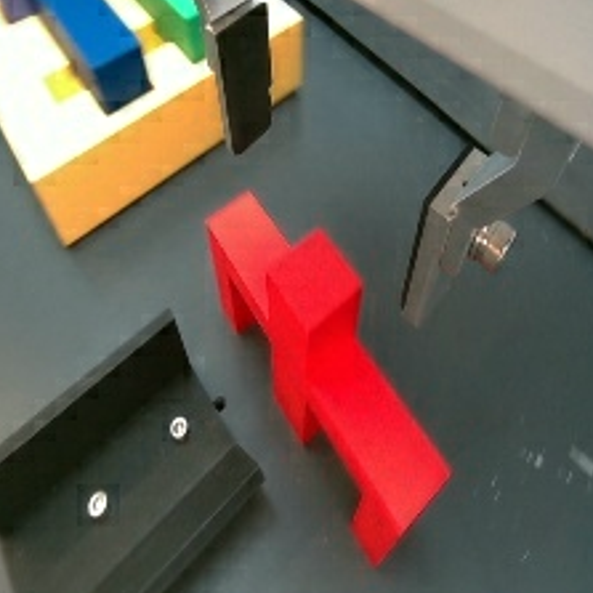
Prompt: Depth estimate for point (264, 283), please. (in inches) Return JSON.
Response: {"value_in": 8.5}

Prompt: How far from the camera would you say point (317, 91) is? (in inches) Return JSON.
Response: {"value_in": 15.4}

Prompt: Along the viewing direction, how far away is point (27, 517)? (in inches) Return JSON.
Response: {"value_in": 8.8}

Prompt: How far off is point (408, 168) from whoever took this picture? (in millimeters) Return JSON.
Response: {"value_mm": 348}

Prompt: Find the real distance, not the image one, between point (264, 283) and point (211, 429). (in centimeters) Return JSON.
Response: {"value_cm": 7.7}

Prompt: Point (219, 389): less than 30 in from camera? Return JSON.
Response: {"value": true}

